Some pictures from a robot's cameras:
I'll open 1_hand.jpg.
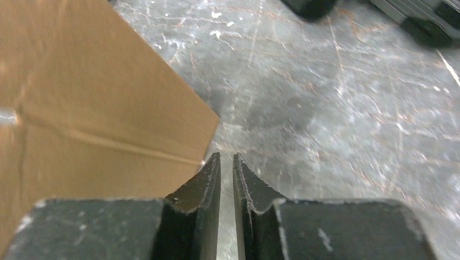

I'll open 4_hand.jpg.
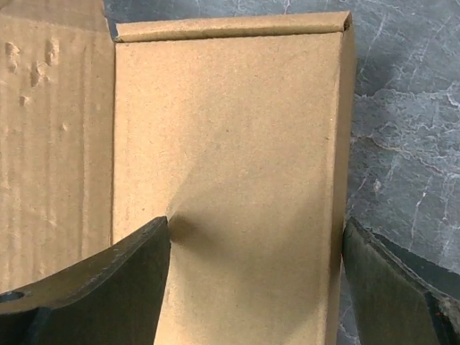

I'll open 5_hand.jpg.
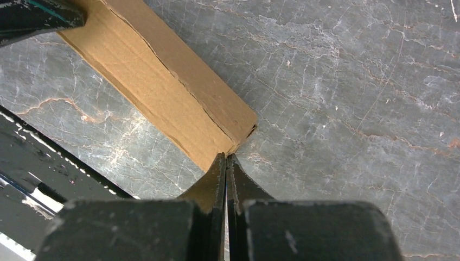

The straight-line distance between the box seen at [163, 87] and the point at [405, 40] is 26.3 centimetres.
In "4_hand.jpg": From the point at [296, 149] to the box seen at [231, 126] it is 2.5 centimetres.
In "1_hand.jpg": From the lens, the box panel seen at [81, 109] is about 9.0 centimetres away.
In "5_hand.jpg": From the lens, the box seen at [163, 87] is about 16.7 centimetres away.
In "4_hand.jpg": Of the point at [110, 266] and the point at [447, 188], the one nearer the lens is the point at [110, 266].
